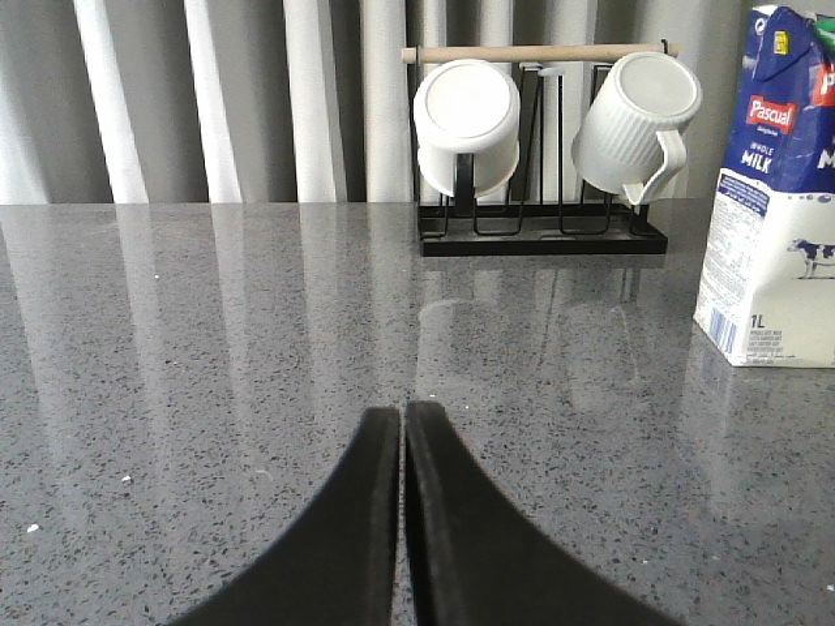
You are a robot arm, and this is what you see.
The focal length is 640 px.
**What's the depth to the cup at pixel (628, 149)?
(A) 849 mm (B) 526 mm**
B

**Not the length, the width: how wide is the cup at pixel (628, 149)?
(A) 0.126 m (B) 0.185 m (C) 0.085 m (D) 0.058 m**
C

